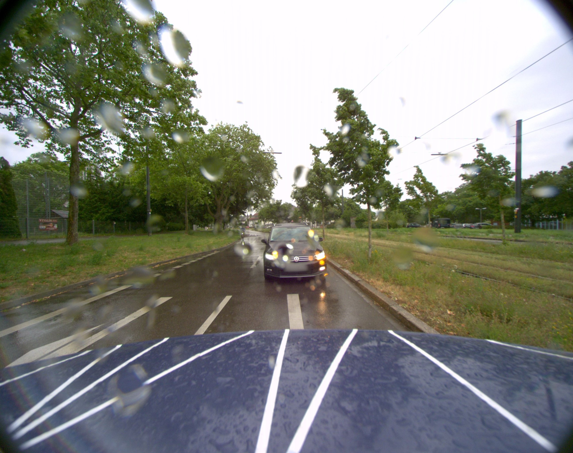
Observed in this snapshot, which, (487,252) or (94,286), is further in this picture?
(487,252)

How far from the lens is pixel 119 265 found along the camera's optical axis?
8018 mm

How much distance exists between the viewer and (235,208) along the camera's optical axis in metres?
38.2

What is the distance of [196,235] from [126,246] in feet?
37.2

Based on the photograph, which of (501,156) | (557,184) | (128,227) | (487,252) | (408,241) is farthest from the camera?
(557,184)

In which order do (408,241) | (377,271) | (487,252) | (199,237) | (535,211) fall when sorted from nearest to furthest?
(377,271)
(487,252)
(408,241)
(199,237)
(535,211)

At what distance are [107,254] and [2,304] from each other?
574cm

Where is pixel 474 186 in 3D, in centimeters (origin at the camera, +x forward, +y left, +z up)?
(1203, -1119, 252)

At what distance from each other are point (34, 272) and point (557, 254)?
18.9 m

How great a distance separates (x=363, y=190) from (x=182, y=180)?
1809 centimetres

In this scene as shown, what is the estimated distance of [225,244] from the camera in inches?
683

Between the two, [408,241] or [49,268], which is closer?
[49,268]

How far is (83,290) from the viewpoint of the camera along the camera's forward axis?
5.81 m

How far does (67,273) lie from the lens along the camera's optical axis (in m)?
6.46

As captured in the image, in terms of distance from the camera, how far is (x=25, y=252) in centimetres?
843

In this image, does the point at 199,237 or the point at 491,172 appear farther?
the point at 199,237

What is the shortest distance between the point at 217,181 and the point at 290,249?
18845 millimetres

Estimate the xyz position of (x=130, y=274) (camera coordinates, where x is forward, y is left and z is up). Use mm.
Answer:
(7425, 5813, -1692)

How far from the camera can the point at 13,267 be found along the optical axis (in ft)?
21.3

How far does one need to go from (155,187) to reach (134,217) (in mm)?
7503

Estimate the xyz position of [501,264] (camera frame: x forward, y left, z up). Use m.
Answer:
(7.41, -7.88, -1.32)

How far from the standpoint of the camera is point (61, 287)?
552cm

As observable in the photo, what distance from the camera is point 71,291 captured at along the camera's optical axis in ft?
18.0
